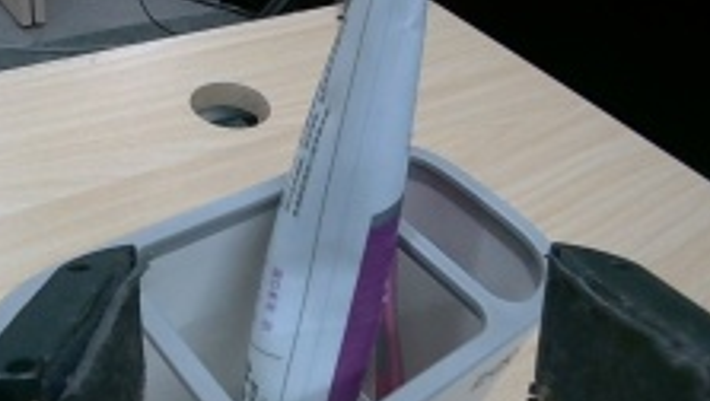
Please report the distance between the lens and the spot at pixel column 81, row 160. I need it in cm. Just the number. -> 35.6
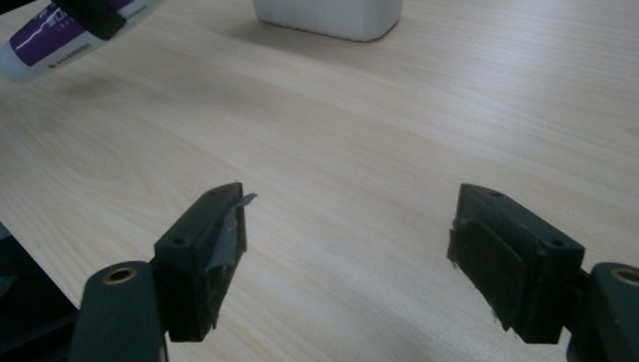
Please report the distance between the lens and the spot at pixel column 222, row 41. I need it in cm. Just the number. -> 31.9
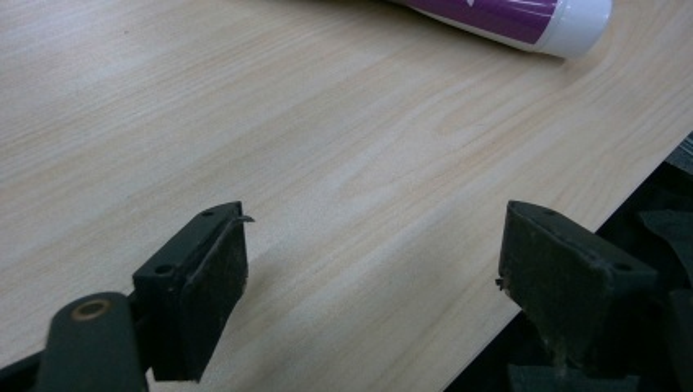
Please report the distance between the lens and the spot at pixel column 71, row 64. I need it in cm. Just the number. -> 14.3
